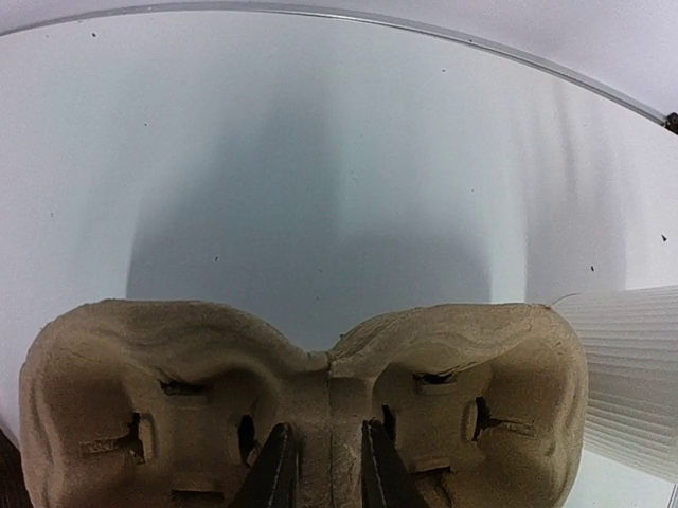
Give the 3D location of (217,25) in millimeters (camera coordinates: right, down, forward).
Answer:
(-86, -173, 229)

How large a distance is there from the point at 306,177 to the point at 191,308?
0.435ft

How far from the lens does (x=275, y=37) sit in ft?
0.760

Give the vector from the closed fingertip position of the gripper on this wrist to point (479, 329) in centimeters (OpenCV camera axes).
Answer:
(4.7, -2.9, 1.2)

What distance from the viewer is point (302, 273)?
20.7 centimetres

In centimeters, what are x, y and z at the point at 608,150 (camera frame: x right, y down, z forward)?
(24.6, -9.2, 25.0)

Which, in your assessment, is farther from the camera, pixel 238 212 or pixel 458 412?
pixel 238 212

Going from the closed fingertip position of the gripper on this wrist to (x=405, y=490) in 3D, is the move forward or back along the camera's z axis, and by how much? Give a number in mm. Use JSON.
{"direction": "back", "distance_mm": 32}

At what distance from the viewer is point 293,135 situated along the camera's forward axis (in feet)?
0.723

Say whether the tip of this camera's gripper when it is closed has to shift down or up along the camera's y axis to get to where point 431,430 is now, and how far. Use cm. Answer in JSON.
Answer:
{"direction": "down", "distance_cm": 2.4}

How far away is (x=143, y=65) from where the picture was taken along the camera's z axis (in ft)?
0.717

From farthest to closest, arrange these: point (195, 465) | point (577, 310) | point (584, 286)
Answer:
point (584, 286)
point (577, 310)
point (195, 465)

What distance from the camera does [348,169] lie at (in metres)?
0.220

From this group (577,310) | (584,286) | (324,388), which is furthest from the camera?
(584,286)

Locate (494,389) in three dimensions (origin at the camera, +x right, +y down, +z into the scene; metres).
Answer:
(0.069, 0.057, 0.137)

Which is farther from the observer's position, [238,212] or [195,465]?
[238,212]

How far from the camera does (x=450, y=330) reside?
104mm

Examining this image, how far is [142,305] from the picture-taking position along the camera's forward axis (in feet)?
0.336

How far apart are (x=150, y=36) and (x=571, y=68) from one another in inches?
15.01

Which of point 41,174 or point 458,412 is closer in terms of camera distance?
point 458,412

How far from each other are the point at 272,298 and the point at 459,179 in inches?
5.56

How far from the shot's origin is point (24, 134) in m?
0.201

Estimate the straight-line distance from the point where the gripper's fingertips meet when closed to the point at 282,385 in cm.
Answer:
2.1

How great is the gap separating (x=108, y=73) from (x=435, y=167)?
249 millimetres

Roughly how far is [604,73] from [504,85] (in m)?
0.149

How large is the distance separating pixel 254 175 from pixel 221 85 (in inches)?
2.87

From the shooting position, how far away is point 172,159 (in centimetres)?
21.0
